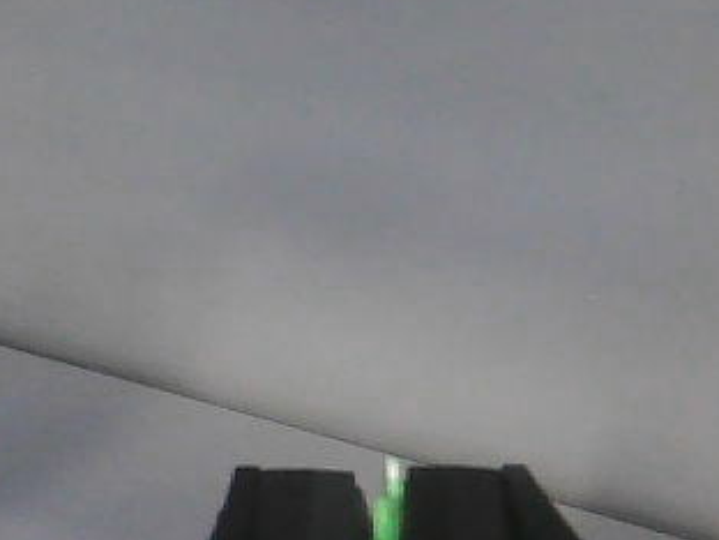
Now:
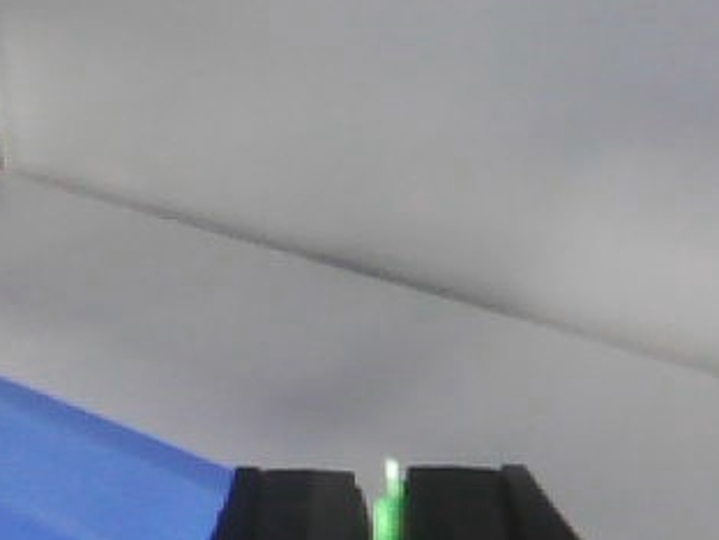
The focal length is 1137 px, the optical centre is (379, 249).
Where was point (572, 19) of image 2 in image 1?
[212, 132]
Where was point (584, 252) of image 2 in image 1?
[226, 330]
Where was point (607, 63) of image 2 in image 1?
[242, 171]
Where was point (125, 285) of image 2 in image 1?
out of view
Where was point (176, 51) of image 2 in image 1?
out of view
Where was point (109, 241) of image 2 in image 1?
out of view
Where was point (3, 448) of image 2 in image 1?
out of view
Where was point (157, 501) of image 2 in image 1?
out of view
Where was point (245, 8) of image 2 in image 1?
out of view
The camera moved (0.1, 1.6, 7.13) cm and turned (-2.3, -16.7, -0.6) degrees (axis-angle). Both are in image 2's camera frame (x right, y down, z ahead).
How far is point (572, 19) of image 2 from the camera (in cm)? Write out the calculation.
In image 1: (212, 132)
Lens distortion: small
With the camera's turn undone = (212, 132) rotated by (2.3, 16.7, 0.6) degrees = (547, 85)
Shift in y = 85 - 19 = 66 px
Pixels from centre = 85 - 249 = -164 px
Depth = (focal length * move down - pixels from centre * move ahead) / shift = (1137 * 1.6 - (-164) * 7.13) / 66 = (1819.2 - (-1169.32)) / 66 = 2988.52 / 66 = 45.3 cm
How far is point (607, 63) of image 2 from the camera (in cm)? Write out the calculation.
In image 1: (242, 171)
Lens distortion: small
With the camera's turn undone = (242, 171) rotated by (2.3, 16.7, 0.6) degrees = (577, 124)
Shift in y = 124 - 63 = 61 px
Pixels from centre = 124 - 249 = -125 px
Depth = (focal length * move down - pixels from centre * move ahead) / shift = (1137 * 1.6 - (-125) * 7.13) / 61 = (1819.2 - (-891.25)) / 61 = 2710.45 / 61 = 44.4 cm
